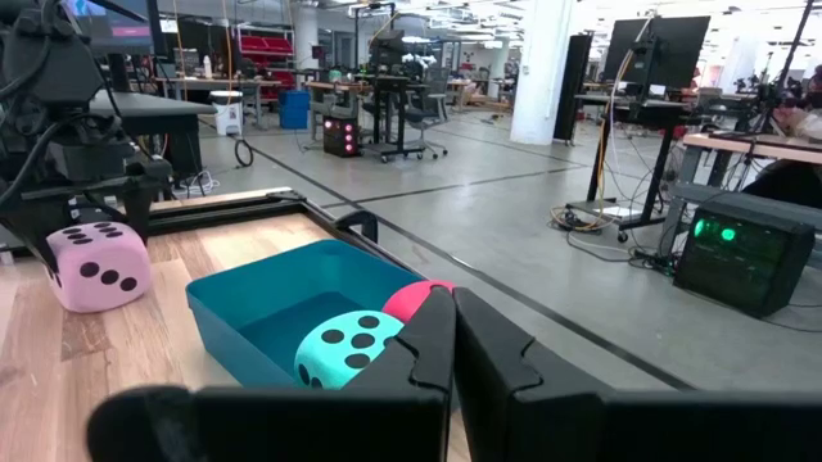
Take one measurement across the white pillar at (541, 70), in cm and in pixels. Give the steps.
Real size ≈ 55.1 cm
Edges: (521, 67), (562, 74)
Apparent size = √((562 - 521)² + (74 - 67)²) = 42 px
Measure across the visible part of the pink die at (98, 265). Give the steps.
Real size ≈ 9.8 cm
Edges: (92, 223), (106, 308)
Apparent size = √((106 - 92)² + (308 - 223)²) = 86 px
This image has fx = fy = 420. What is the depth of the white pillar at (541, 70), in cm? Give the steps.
Depth = focal length × real size / apparent size = 420 × 55.1 / 42 = 551.0 cm
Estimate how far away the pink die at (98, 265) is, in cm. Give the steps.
Depth = focal length × real size / apparent size = 420 × 9.8 / 86 = 47.9 cm
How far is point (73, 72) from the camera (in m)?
0.362
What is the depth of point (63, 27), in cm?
35.7
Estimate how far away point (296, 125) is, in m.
5.926
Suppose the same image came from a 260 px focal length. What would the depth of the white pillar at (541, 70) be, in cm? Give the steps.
Depth = focal length × real size / apparent size = 260 × 55.1 / 42 = 341.1 cm
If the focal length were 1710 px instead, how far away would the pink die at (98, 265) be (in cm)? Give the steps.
Depth = focal length × real size / apparent size = 1710 × 9.8 / 86 = 194.9 cm
